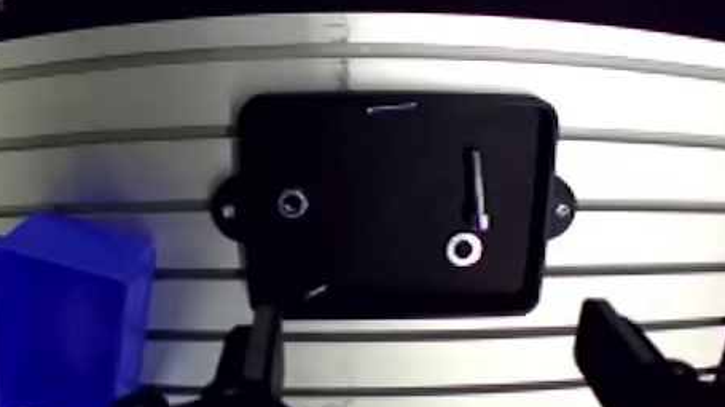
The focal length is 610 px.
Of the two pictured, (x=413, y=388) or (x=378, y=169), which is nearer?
(x=378, y=169)

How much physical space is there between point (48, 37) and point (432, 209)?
28.1 cm

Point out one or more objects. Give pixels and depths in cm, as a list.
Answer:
- bolt (477,190): 39.0 cm

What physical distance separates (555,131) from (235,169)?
20.7 centimetres

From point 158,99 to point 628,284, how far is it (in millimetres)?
360

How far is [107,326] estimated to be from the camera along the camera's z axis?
42.2cm

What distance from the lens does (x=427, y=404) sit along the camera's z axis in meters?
0.457

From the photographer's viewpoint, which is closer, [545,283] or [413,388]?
[545,283]

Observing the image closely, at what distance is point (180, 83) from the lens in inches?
14.67

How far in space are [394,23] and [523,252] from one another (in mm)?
177

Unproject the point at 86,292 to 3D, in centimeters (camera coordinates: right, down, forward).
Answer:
(-20.2, 6.4, 41.3)

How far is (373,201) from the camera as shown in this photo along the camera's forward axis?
396 millimetres

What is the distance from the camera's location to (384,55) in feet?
1.238

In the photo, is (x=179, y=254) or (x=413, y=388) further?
(x=413, y=388)

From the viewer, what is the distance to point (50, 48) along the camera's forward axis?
0.359 m

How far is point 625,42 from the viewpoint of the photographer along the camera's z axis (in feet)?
1.227

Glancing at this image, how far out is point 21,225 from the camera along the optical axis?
35.5cm

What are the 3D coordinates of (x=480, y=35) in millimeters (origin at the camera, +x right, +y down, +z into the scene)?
(75, -106, 372)
